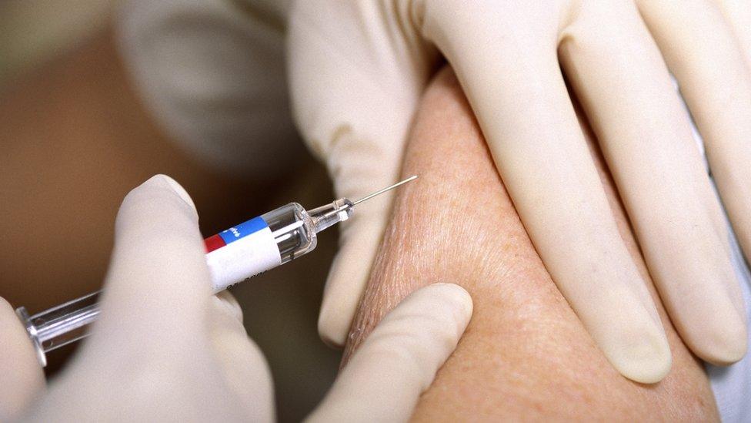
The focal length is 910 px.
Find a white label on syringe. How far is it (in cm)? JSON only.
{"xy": [241, 253], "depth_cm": 23.1}
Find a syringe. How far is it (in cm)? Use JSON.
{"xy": [221, 264], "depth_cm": 22.8}
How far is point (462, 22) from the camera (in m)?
0.257
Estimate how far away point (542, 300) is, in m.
0.230
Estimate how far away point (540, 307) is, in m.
0.229
